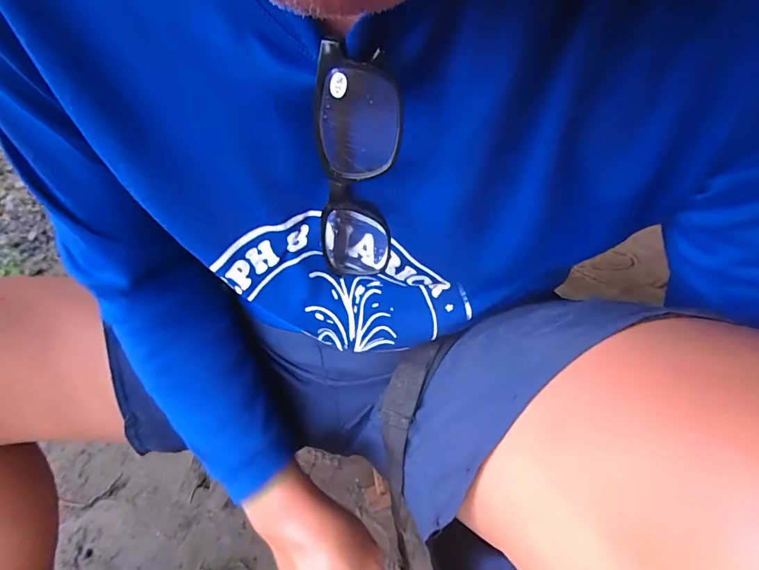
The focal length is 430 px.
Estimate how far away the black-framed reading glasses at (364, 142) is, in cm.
22.7
